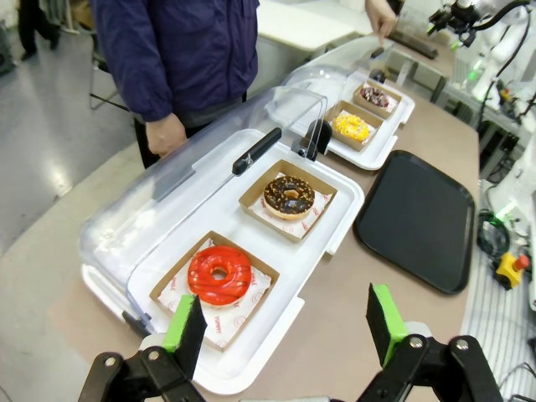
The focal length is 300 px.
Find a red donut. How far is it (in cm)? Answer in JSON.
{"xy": [226, 260], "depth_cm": 43.2}
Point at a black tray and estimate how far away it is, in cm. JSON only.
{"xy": [415, 218], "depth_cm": 58.7}
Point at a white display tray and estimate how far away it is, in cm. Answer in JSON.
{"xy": [226, 372], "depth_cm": 36.6}
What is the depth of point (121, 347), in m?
0.365
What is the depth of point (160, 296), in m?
0.413
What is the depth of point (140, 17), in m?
0.389
